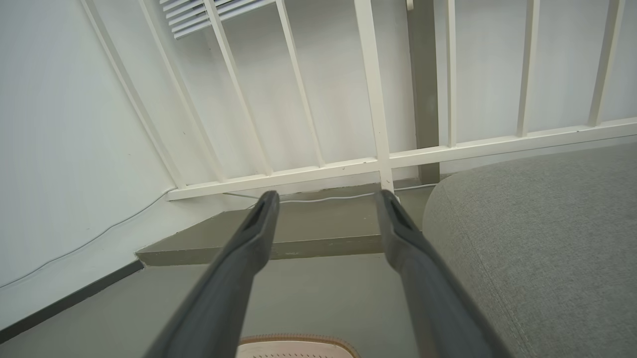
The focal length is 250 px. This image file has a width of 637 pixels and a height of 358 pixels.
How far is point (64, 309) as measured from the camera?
0.86 m

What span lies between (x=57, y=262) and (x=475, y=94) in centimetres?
159.1

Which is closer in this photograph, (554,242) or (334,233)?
(554,242)

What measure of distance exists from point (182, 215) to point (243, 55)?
0.70 metres

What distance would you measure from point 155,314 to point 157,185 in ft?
1.53

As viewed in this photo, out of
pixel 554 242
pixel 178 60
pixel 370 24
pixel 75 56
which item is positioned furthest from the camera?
pixel 178 60

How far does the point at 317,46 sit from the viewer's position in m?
0.88

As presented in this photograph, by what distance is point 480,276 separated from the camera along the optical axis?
27.9 cm

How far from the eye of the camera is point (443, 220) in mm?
398

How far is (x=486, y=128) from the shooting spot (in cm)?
86.9

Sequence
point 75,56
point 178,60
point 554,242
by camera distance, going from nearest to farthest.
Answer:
point 554,242, point 75,56, point 178,60

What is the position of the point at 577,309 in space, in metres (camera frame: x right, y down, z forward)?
(0.221, 0.113, 0.196)

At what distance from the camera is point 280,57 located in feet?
3.01

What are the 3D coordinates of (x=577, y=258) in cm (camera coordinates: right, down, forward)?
(25.5, 8.0, 22.9)

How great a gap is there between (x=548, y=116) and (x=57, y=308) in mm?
1907

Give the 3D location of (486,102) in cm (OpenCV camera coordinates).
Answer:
(58.2, -26.2, 83.6)

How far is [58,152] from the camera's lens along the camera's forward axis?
0.76 metres

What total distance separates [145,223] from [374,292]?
90.9 centimetres

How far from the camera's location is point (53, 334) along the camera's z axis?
76.6 centimetres

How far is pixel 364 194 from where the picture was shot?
969 millimetres

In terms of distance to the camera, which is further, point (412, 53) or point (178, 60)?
point (178, 60)

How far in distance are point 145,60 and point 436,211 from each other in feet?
3.34
